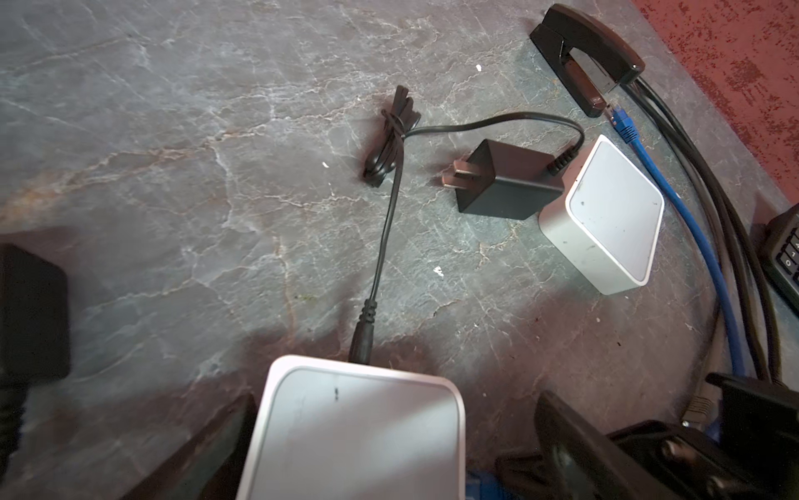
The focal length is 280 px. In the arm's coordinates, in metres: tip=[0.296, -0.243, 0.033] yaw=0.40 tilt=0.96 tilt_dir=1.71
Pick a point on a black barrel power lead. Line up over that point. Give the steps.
Black barrel power lead: at (361, 342)
Where the gripper would land: (372, 407)
Error right in the picture ≈ -0.007 m
Error up in the picture ≈ 0.024 m
Picture right, in the arm's axes = (cos(yaw), sin(yaw)) = (cos(0.40), sin(0.40)) = (0.921, 0.389)
Picture up, in the arm's axes = (-sin(yaw), cos(yaw)) = (-0.389, 0.921)
Move = error right × picture right + error up × picture up = -0.007 × (0.921, 0.389) + 0.024 × (-0.389, 0.921) = (-0.016, 0.019) m
New position = tip + move = (0.296, -0.243) + (-0.016, 0.019) = (0.280, -0.224) m
Length of the move = √((-0.016)² + 0.019²) = 0.025 m
Already lined up (within 0.02 m)? 0.025 ≥ 0.02, so no
